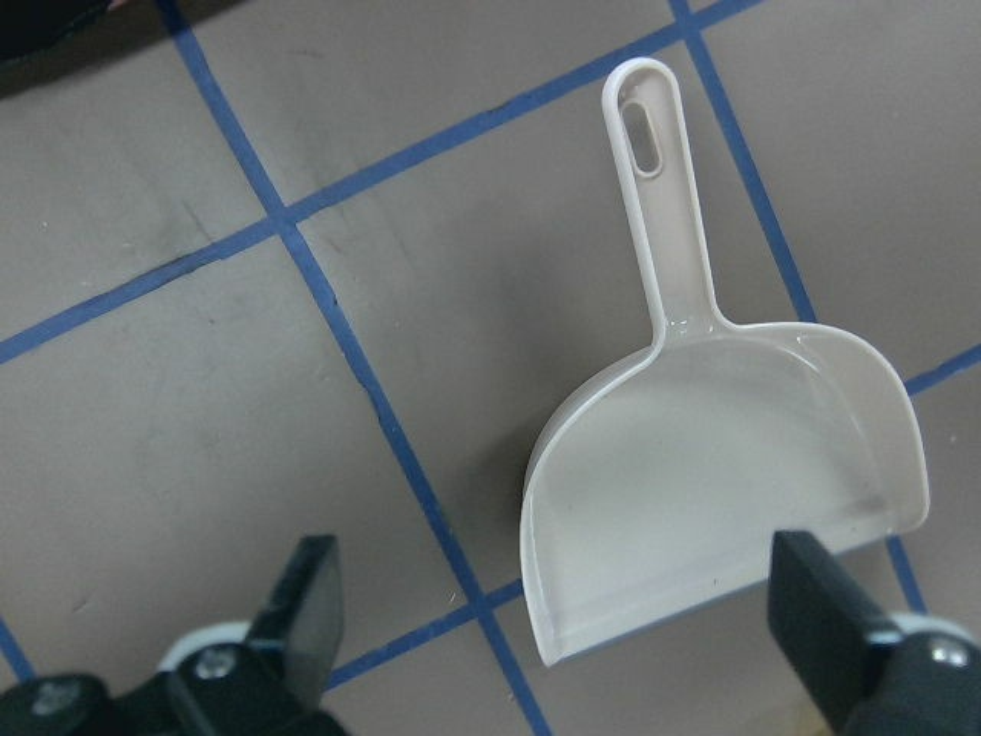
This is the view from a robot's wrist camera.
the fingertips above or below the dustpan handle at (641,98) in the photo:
Below.
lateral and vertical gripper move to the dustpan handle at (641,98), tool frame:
5.2 centimetres right, then 12.8 centimetres up.
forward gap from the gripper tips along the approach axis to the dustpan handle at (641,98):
22.9 centimetres.
